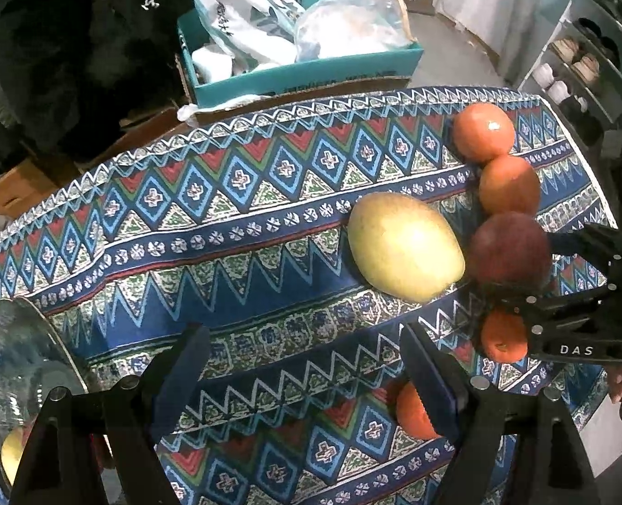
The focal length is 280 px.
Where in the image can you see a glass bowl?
[17, 365]

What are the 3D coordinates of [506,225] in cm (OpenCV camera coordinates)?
(14.3, -1.9, 16.9)

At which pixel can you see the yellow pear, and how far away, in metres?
(404, 247), 0.146 metres

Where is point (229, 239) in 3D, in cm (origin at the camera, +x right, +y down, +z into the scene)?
(-5.8, -0.9, 19.3)

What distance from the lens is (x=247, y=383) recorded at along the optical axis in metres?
0.161

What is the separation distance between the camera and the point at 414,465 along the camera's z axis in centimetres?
15.0

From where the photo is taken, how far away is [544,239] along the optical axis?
15.2 centimetres

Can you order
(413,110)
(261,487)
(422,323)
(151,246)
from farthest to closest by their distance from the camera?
(413,110) > (422,323) > (151,246) > (261,487)

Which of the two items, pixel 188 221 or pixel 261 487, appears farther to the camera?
pixel 188 221

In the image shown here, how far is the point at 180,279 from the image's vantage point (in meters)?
0.174

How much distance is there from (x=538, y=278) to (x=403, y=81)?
14.86 inches

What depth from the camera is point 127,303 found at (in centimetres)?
15.7

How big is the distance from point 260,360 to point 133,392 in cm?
11.1

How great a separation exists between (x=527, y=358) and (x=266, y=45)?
0.485 metres

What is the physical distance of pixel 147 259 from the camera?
16.9 cm

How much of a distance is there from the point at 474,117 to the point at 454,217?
0.316 ft

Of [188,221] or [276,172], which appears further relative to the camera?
[276,172]

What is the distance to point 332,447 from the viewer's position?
15.3cm

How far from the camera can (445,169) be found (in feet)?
0.791
